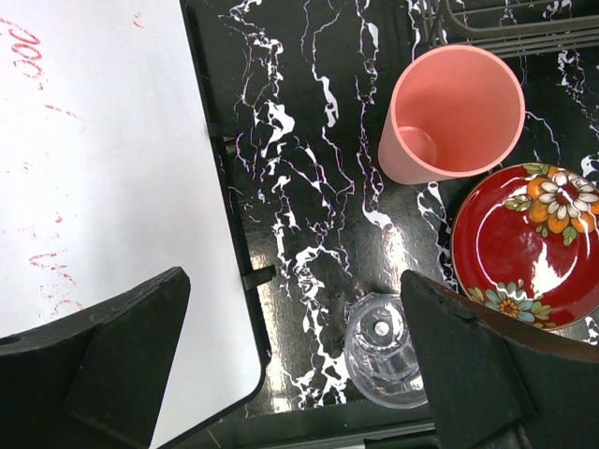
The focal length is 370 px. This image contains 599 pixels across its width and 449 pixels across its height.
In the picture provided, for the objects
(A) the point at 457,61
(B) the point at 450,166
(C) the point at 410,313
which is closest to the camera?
(C) the point at 410,313

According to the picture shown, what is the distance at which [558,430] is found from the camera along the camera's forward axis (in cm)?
6.4

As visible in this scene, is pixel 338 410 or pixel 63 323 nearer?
pixel 63 323

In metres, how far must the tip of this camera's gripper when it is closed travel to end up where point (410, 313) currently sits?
0.047

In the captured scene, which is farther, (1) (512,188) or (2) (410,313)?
(1) (512,188)

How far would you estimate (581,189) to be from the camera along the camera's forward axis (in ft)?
1.132

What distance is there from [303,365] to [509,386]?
309mm

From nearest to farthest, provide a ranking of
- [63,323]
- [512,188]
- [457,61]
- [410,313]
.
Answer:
1. [63,323]
2. [410,313]
3. [457,61]
4. [512,188]

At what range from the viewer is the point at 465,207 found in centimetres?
34.2

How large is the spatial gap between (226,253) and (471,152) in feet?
0.735

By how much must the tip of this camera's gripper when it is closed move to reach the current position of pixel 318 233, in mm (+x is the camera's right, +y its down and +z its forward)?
(20, -14, 216)

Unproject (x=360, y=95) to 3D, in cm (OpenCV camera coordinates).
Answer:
(6.1, -13.4, 36.8)

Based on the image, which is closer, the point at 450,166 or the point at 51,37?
the point at 51,37

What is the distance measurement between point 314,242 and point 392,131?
0.499 ft

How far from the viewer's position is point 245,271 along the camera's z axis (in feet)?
1.137

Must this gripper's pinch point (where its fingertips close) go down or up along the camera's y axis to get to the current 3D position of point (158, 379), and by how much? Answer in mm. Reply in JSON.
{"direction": "down", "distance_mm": 29}

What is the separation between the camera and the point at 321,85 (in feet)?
1.214

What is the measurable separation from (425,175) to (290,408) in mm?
259

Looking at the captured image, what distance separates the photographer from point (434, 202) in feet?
1.190

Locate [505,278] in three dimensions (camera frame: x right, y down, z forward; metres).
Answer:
(0.199, 0.049, 0.351)

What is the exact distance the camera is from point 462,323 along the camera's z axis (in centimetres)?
9.5

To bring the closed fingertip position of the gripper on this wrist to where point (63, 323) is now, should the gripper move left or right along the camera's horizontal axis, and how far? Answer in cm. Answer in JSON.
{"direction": "left", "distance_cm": 5.5}

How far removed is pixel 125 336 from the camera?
9.4 centimetres

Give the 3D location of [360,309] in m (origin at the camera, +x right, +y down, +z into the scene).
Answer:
(0.058, 0.079, 0.354)

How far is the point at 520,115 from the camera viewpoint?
23.4 centimetres

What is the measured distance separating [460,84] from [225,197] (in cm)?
22.1

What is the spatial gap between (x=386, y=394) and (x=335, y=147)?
23.0 centimetres
